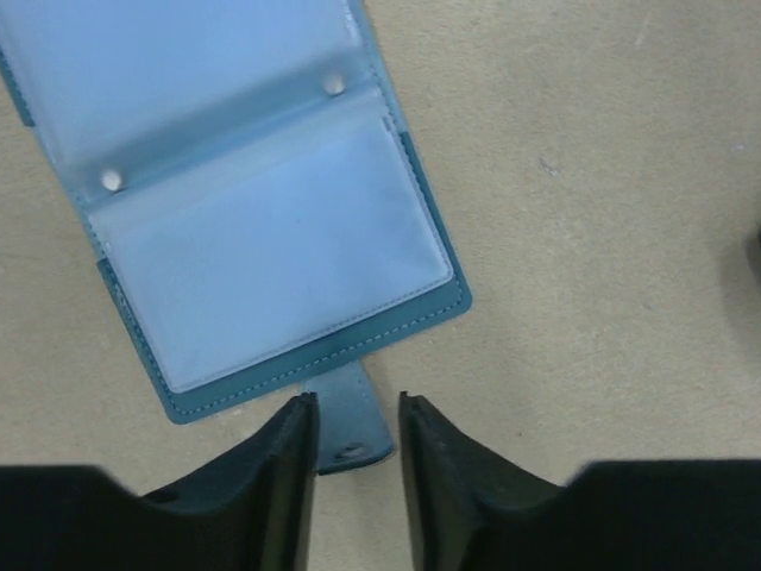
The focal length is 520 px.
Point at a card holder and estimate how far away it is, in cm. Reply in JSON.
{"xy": [211, 113], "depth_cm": 15.0}
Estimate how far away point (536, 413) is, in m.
0.17
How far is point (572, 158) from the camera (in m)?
0.16
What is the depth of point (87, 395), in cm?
17.0
